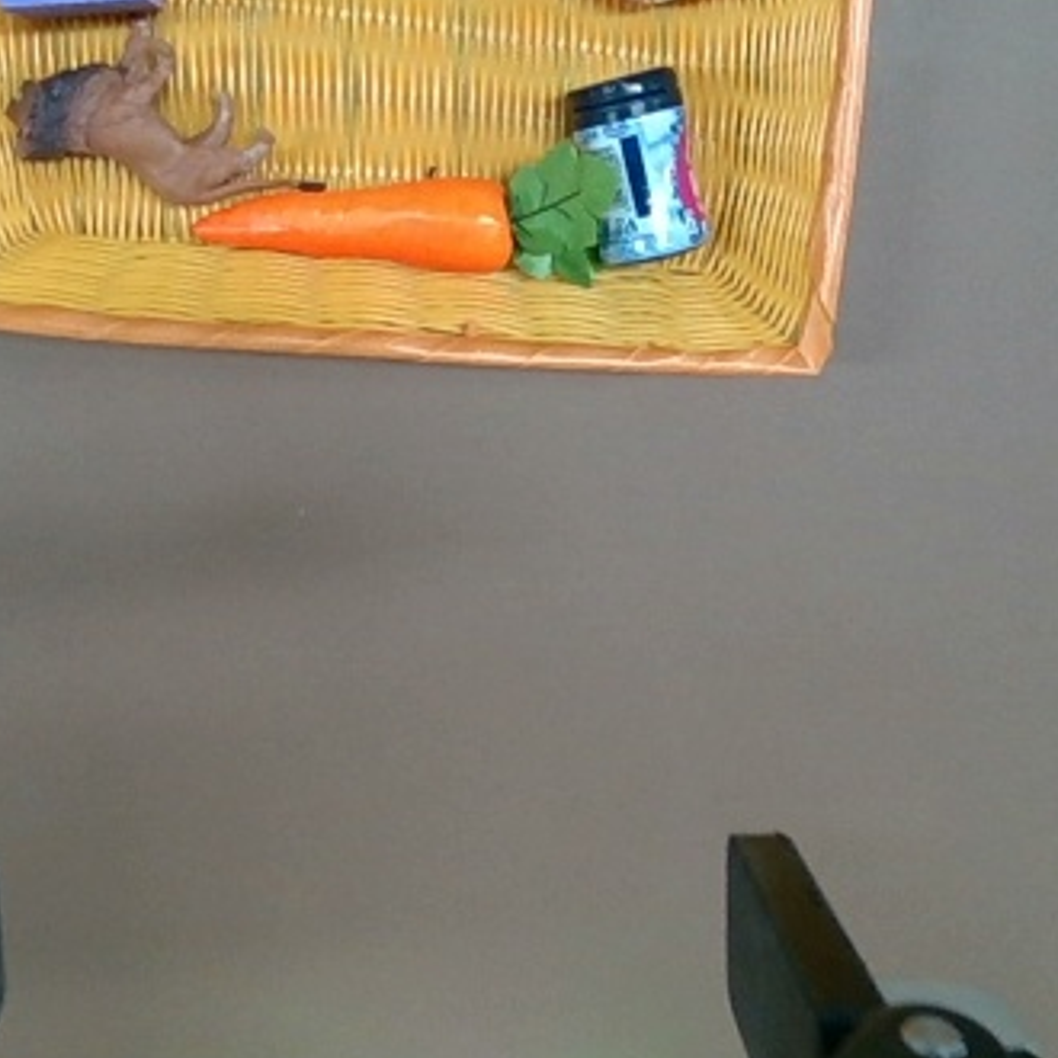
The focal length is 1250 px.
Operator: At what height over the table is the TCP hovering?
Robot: roughly 42.8 cm
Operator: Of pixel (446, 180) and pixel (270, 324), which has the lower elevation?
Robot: pixel (446, 180)
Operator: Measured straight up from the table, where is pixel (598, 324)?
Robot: roughly 4.1 cm
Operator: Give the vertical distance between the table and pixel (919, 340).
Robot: roughly 0.0 cm
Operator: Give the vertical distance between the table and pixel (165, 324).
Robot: roughly 5.8 cm
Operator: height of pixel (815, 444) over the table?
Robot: roughly 0.0 cm
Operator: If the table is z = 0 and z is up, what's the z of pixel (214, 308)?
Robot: roughly 4.9 cm
